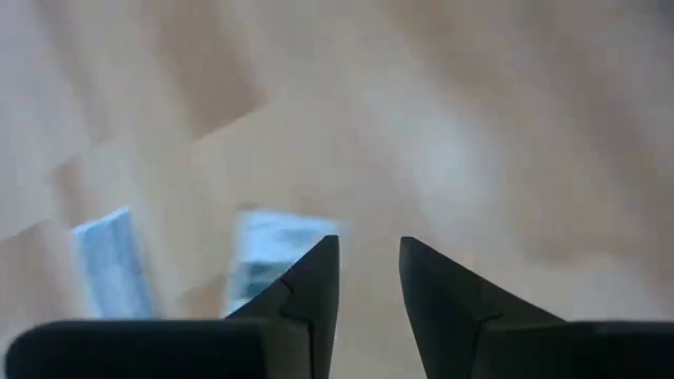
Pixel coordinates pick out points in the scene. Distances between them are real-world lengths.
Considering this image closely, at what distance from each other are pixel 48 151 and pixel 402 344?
0.757 ft

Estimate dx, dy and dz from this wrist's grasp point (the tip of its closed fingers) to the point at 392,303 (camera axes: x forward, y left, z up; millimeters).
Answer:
(59, -17, -37)

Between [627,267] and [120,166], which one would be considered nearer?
[627,267]

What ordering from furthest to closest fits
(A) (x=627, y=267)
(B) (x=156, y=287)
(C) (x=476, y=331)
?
(B) (x=156, y=287) > (A) (x=627, y=267) > (C) (x=476, y=331)

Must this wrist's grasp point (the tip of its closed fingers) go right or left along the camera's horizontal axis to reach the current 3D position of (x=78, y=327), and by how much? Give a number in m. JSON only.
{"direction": "left", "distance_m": 0.037}

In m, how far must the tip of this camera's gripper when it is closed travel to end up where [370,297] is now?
0.070

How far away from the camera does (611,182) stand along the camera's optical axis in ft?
0.532

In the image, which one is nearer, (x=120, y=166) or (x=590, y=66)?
(x=590, y=66)

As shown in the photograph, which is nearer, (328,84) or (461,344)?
(461,344)

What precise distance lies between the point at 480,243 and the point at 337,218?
0.072 meters

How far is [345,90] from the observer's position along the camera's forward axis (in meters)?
0.185

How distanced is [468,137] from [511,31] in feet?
0.202

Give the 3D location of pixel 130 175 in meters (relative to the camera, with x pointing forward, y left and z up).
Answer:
(0.195, 0.118, 0.009)

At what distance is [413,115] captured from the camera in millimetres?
179

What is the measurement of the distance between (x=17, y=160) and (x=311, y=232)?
7.35 inches

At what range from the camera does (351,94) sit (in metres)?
0.184

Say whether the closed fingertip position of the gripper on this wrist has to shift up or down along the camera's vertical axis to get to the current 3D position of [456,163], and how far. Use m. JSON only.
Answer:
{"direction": "up", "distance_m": 0.032}

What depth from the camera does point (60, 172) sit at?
201 mm

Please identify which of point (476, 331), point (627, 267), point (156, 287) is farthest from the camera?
point (156, 287)

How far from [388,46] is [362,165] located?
0.220 feet

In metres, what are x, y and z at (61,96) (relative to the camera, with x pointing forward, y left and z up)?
(0.207, 0.168, 0.058)

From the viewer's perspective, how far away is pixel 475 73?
6.98 inches

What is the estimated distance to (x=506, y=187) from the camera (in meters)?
0.168

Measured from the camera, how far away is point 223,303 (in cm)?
17.9

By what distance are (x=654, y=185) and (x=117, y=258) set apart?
27.7 cm

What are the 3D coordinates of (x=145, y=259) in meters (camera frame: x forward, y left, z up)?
(0.187, 0.105, -0.038)

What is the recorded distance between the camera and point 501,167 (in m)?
0.170
